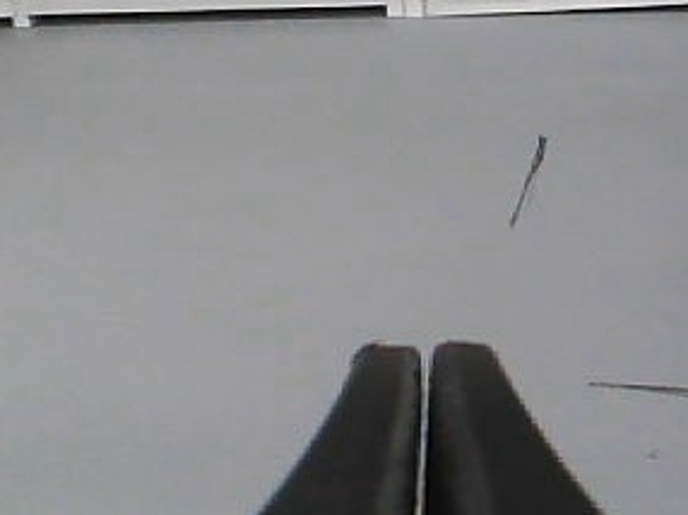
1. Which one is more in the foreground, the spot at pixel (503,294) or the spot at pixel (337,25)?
the spot at pixel (503,294)
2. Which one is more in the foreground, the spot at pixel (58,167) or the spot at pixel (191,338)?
the spot at pixel (191,338)
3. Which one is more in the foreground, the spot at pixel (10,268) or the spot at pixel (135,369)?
the spot at pixel (135,369)
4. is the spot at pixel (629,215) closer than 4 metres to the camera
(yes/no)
yes
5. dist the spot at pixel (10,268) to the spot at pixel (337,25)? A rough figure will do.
1.0 metres
